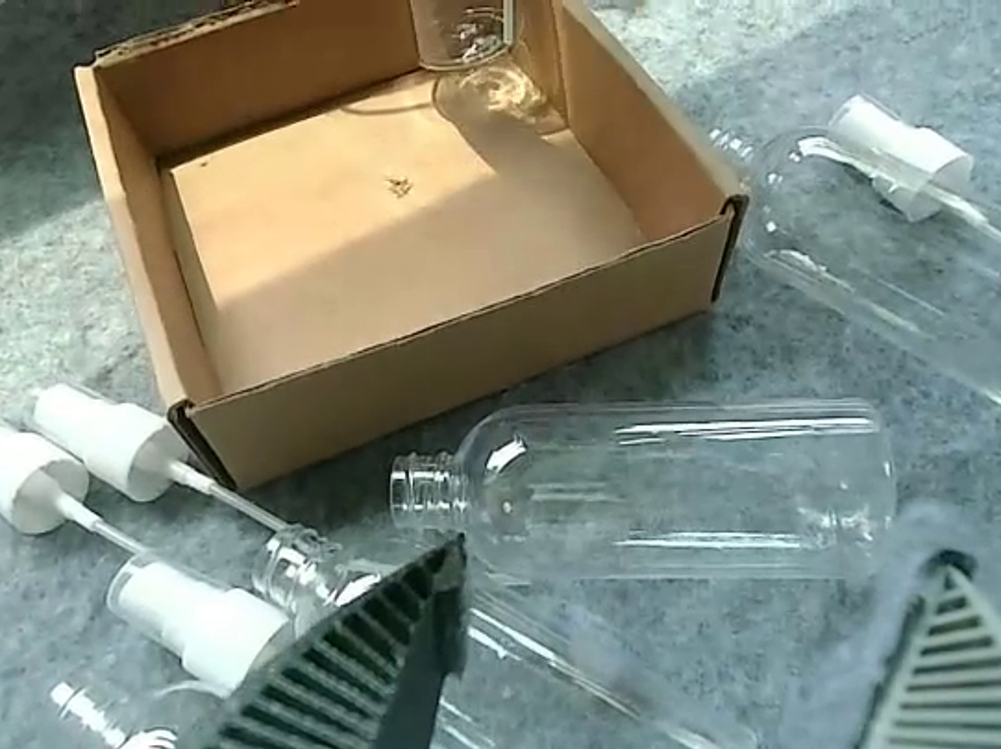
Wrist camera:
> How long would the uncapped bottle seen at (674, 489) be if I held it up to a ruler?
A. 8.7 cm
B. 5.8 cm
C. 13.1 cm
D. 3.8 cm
C
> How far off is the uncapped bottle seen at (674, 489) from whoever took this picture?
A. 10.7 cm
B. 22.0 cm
B
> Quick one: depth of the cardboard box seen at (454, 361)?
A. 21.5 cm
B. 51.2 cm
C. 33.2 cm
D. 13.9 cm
A
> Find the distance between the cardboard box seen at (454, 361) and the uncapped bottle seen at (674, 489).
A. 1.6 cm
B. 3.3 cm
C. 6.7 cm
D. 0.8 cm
C
